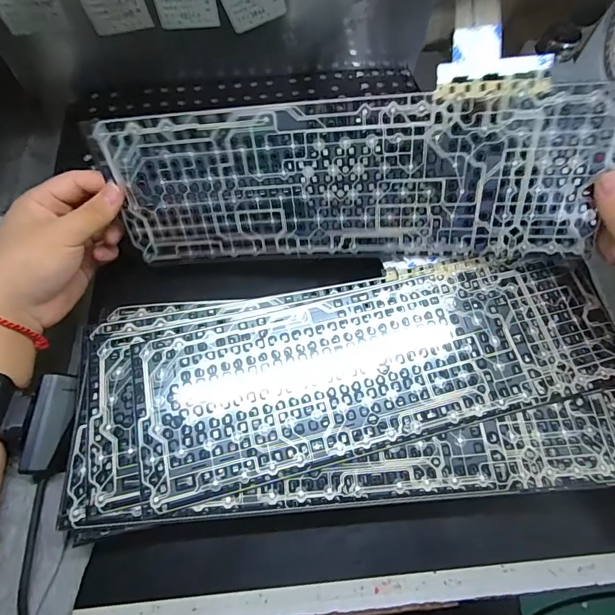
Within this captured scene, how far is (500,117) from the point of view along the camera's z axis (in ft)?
0.82

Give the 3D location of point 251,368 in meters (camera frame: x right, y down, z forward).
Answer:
(-0.041, 0.046, 0.286)

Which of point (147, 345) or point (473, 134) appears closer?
point (473, 134)

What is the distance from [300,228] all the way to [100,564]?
282 millimetres

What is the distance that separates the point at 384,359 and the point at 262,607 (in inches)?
7.31

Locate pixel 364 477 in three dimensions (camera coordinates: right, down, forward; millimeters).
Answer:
(39, 115, 260)

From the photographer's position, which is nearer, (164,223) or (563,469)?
(563,469)

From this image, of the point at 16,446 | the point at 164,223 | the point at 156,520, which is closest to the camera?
the point at 156,520

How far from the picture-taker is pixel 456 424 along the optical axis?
271mm

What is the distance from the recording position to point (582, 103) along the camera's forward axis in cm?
23.5

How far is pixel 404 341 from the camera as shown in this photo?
0.29 metres

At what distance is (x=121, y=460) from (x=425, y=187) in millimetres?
288

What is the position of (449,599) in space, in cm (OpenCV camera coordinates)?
(9.8, 20.0, 26.0)

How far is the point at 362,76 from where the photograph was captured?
1.573 feet

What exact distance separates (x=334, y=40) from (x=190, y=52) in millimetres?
180

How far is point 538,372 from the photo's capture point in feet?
0.93

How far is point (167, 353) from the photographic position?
29.1 centimetres

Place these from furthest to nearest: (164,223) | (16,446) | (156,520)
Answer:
(164,223) > (16,446) > (156,520)

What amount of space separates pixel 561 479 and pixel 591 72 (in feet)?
1.53

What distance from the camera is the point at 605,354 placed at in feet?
0.95

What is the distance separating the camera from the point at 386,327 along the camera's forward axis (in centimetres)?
29.9

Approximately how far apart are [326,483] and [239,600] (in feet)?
0.32

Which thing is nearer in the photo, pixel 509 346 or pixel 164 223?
pixel 509 346
